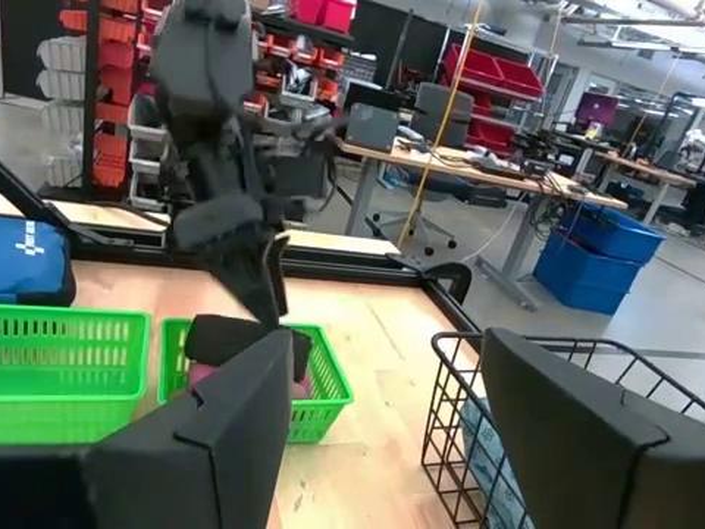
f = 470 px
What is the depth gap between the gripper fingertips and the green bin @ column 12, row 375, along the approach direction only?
9.3 in.
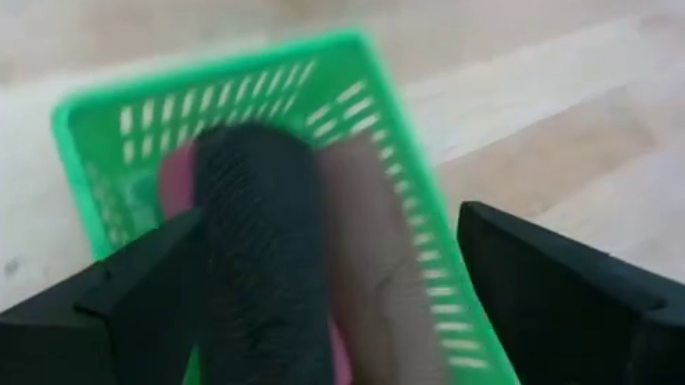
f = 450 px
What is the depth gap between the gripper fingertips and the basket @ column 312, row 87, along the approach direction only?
3.2 in.
